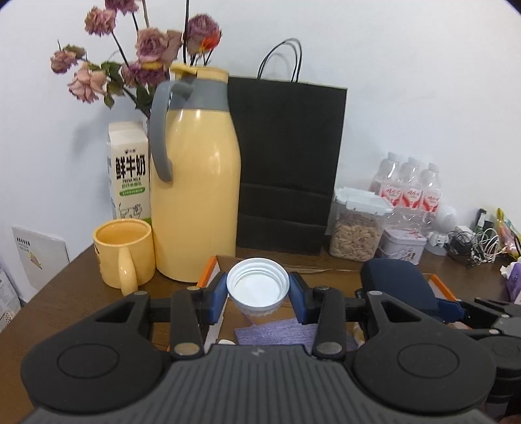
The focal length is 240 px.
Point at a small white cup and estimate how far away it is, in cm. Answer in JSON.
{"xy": [257, 287], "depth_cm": 13.4}
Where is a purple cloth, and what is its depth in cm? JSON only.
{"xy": [277, 333], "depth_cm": 26.7}
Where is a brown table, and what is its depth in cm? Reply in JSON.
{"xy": [65, 294], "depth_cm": 26.9}
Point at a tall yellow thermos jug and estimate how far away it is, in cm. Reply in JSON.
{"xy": [195, 179], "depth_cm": 30.7}
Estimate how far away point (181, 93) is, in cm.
26.9
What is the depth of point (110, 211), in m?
0.609
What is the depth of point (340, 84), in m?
0.470
